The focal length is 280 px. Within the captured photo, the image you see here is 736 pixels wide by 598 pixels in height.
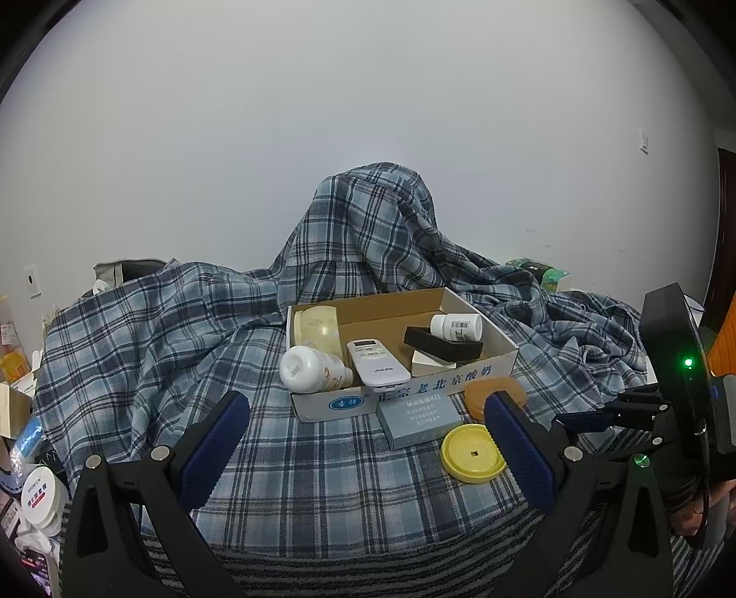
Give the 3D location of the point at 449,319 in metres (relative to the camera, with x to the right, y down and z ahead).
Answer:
(0.095, 0.010, 0.323)

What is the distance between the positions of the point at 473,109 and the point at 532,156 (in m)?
0.20

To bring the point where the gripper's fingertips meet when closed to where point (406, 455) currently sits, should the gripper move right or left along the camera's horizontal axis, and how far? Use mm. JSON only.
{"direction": "right", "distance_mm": 33}

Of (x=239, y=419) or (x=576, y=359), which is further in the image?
(x=576, y=359)

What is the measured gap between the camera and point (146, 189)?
0.39 m

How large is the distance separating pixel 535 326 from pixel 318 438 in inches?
13.54

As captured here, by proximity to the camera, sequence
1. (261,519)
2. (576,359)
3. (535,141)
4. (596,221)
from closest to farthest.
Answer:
(261,519)
(576,359)
(535,141)
(596,221)

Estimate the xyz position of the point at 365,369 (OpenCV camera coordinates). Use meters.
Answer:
(-0.002, 0.051, 0.244)

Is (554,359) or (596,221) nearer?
(554,359)

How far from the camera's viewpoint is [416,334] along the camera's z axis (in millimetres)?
314

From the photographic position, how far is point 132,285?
0.988ft

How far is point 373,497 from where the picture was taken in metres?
0.18

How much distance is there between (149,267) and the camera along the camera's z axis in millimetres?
399

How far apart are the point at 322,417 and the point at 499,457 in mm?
161

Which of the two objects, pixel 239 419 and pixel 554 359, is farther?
pixel 554 359

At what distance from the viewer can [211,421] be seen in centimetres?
8.0

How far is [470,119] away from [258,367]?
0.60 meters

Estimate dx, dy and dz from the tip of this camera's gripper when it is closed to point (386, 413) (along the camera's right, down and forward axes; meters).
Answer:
(0.016, 0.055, 0.105)

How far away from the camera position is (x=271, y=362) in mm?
324

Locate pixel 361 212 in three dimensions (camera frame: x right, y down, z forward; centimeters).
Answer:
(-0.9, -13.2, 36.6)

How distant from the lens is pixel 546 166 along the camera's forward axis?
53.9 cm

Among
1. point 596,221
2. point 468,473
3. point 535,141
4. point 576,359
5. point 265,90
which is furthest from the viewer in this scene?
point 596,221

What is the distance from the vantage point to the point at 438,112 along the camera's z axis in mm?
453

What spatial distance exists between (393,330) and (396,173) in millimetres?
230

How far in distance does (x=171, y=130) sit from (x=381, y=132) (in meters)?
0.41

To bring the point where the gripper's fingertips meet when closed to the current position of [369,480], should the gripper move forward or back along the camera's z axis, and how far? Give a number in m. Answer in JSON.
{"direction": "forward", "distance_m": 0.062}

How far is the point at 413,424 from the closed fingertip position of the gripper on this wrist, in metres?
0.12
